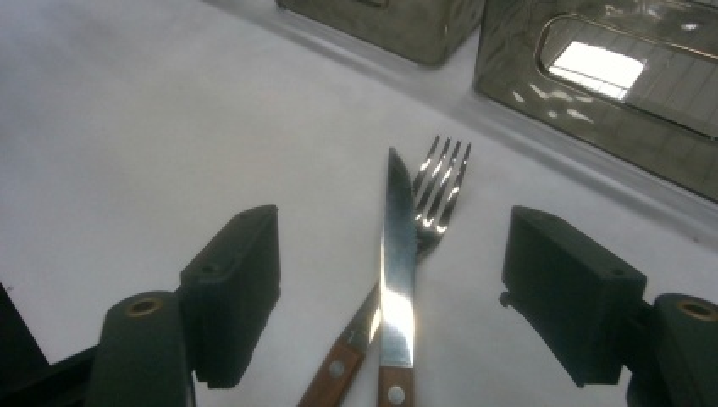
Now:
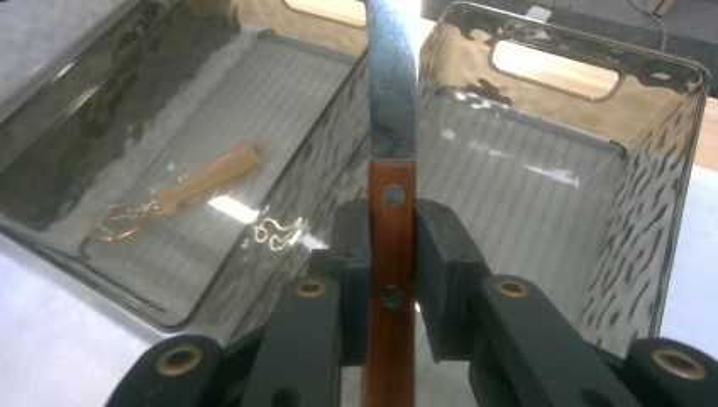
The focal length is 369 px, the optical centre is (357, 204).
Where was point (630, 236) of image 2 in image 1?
out of view
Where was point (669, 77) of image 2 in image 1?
out of view
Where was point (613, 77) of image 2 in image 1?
out of view
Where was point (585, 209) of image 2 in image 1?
out of view
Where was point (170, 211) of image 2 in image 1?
out of view
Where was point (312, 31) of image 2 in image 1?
out of view
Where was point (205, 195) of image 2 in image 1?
out of view
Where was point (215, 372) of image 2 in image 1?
on the gripper
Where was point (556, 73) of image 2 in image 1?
out of view
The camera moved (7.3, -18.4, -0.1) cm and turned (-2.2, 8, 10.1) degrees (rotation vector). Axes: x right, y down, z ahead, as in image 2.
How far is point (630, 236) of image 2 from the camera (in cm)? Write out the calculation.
Same point in image 1: out of view, so can't triangulate
Depth by eye ≈ 20.2 cm
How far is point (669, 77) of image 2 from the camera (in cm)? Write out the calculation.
Same point in image 1: out of view, so can't triangulate
Depth by eye ≈ 21.1 cm
